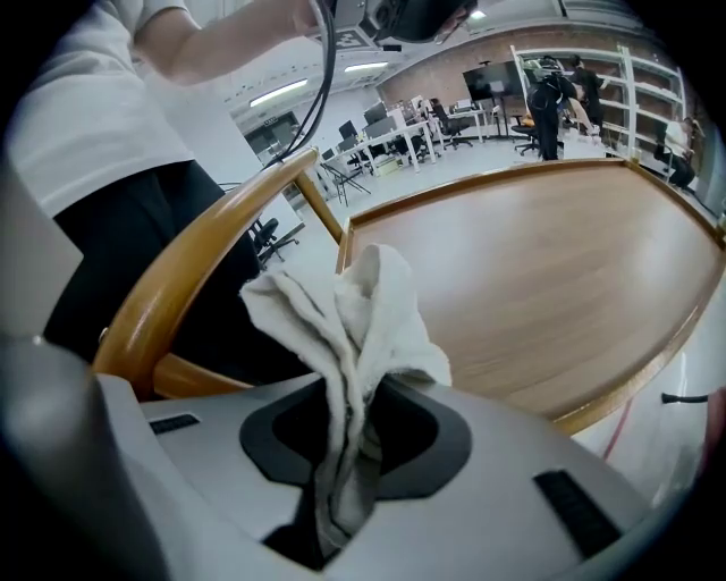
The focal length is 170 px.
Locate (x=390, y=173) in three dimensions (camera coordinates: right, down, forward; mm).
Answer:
(591, -2429, 3171)

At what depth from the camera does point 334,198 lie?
352.6 cm

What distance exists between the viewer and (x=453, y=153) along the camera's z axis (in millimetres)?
2715

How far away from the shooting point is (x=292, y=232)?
113.39 inches

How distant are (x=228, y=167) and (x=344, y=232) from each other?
3.17 m

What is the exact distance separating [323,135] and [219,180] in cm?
383.4

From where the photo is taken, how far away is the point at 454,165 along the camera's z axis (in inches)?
88.19

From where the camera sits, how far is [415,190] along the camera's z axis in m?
2.08

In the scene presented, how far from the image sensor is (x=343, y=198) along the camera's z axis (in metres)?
3.19

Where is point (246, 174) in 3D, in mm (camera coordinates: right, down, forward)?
(-1811, -1797, 2082)

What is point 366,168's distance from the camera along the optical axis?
416.8cm

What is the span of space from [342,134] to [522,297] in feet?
15.96

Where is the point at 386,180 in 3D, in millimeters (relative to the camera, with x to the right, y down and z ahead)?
(441, -2013, 2875)

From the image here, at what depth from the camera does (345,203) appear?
2.86m

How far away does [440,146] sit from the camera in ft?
10.91

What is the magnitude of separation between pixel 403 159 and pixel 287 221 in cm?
286.1
